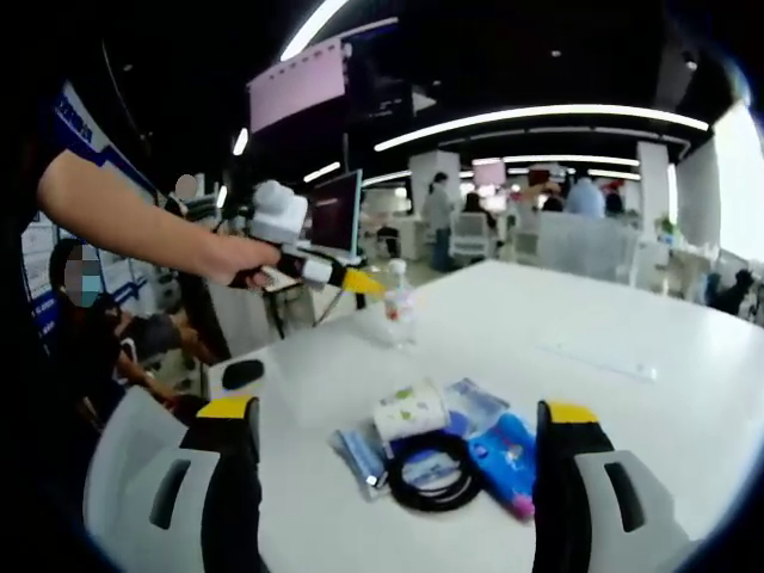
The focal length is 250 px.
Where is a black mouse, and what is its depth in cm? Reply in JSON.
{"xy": [242, 373], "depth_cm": 42.1}
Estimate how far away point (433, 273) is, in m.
3.640
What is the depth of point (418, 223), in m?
4.082
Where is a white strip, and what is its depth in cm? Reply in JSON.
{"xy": [571, 108], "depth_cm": 225.0}
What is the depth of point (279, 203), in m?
0.265
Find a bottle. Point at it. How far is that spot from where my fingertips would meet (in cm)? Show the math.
Where the fingertips would meet: pixel (415, 394), depth ≈ 12.8 cm
Bottle: pixel (399, 297), depth ≈ 47.5 cm
Forward = object depth - fingertip depth = 47.5 - 12.8 = 34.7 cm
Right of the fingertips ≈ -0.2 cm
Down from the fingertips ≈ -4.3 cm
Distance = √(forward² + right² + down²) = √(34.7² + (-0.2)² + (-4.3)²) = 35.0 cm
